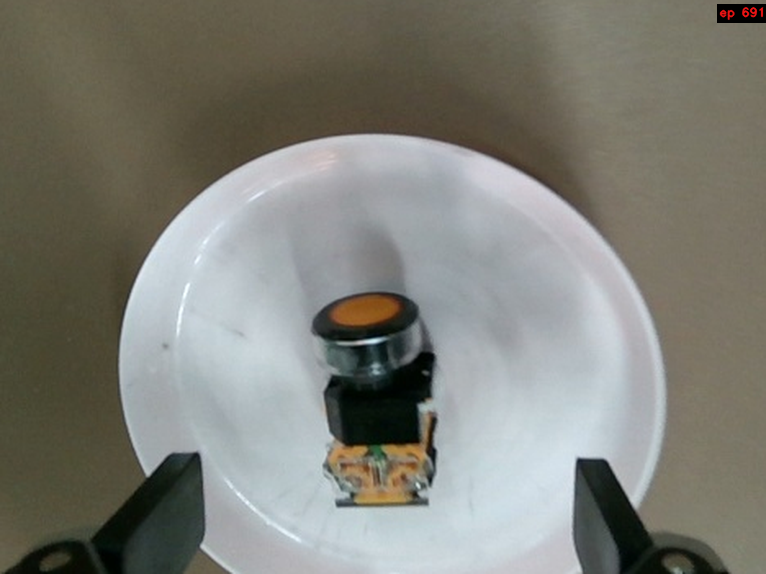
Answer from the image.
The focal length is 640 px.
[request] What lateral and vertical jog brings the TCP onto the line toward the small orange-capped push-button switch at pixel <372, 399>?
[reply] 0.3 inches left and 0.3 inches up
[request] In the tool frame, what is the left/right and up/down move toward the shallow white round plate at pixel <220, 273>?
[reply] 2.5 inches left and 1.7 inches up
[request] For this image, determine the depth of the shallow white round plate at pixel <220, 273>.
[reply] 8.5 inches
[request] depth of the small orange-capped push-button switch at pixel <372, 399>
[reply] 7.7 inches
